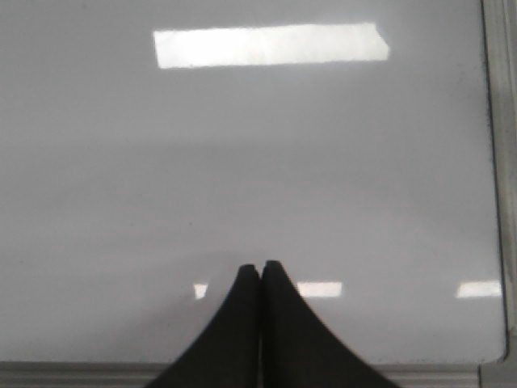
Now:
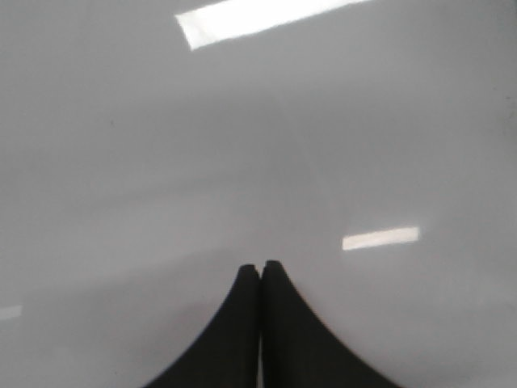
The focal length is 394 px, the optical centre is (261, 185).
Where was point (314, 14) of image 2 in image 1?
out of view
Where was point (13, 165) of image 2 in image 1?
out of view
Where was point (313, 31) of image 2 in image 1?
out of view
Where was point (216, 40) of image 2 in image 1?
out of view
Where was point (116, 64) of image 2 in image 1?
out of view
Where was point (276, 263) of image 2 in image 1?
on the gripper
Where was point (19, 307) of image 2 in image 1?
out of view
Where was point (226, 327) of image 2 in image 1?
on the gripper
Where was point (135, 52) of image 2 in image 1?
out of view
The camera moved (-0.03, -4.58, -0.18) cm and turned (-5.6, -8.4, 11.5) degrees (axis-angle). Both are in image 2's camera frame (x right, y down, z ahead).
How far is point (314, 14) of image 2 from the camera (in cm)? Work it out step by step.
Same point in image 1: out of view, so can't triangulate
Estimated depth ≈ 16.0 cm
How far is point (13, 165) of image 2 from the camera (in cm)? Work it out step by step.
Same point in image 1: out of view, so can't triangulate
Estimated depth ≈ 17.0 cm
